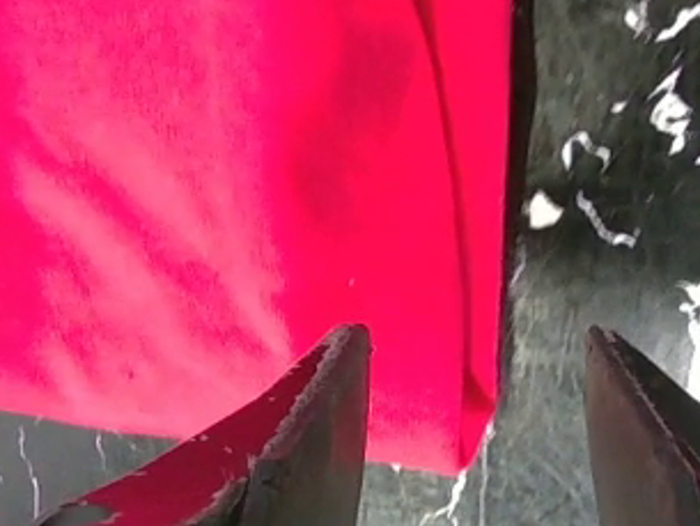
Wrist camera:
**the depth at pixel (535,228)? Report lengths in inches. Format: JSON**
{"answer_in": 6.6}

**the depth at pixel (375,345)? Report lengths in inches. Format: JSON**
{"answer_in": 6.8}

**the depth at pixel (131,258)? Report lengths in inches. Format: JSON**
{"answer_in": 7.2}

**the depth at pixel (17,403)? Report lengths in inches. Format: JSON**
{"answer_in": 8.4}

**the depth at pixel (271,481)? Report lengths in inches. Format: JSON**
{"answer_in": 3.5}

